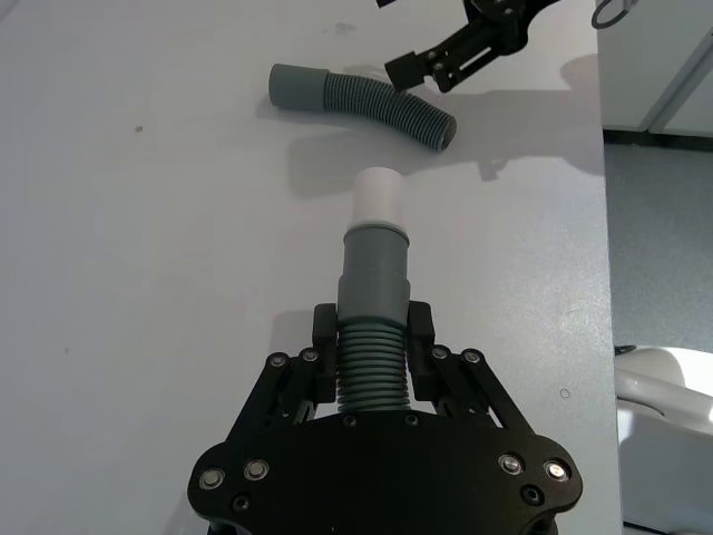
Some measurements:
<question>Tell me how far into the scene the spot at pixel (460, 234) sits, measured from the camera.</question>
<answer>Approx. 252 mm.</answer>
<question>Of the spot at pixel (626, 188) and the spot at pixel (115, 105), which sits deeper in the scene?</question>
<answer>The spot at pixel (626, 188).</answer>
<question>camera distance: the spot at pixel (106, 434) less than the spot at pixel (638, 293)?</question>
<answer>Yes.</answer>
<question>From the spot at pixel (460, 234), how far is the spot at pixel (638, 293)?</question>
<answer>Approx. 632 mm.</answer>
